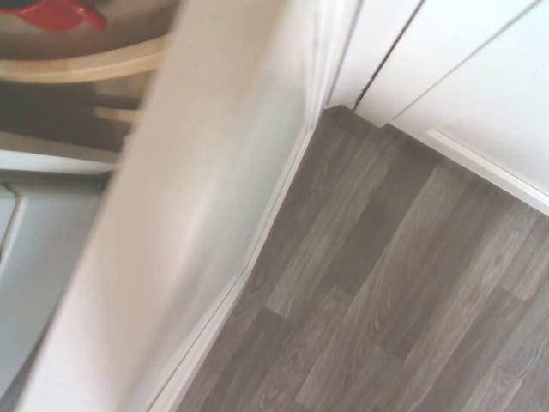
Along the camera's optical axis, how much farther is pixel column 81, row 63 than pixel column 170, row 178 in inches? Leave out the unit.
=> 13.5
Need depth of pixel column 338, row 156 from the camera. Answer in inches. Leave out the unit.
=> 34.8
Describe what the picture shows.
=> A tilted, partly blurred indoor view shows white panels beside a plank-patterned floor, with a curved pale wooden object and something red at the upper left.
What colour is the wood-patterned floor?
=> Greyish brown
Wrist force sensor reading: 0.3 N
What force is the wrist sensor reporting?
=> 0.3 N
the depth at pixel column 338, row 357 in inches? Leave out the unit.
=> 35.5
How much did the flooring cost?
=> I can't tell the price of the flooring from a photo.
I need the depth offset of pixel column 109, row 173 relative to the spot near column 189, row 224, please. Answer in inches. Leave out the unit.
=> 31.1
